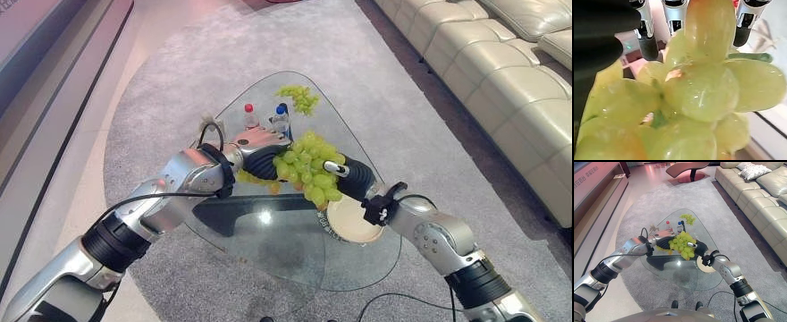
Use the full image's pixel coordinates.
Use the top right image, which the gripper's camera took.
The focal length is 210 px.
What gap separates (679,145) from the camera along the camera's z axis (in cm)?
7.4

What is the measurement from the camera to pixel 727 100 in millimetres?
75

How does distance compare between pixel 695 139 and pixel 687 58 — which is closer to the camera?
pixel 695 139

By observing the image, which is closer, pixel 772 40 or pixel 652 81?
pixel 652 81

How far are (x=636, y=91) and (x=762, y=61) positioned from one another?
5.4cm

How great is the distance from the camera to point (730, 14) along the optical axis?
0.293 ft

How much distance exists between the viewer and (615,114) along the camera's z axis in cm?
8.1

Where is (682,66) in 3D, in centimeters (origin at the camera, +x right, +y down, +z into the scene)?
(0.1, -0.5, 7.9)

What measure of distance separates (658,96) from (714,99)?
2.3cm

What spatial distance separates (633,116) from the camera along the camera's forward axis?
0.081 meters

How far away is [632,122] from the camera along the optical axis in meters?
0.081

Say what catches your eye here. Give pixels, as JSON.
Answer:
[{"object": "grapes", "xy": [690, 127]}]

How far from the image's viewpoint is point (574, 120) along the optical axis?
6.3 centimetres

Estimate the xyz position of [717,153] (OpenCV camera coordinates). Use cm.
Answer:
(1.5, 3.0, 8.3)

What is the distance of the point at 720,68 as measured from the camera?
0.257ft

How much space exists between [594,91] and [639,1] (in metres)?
0.060

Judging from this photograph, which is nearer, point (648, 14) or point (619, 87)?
point (619, 87)
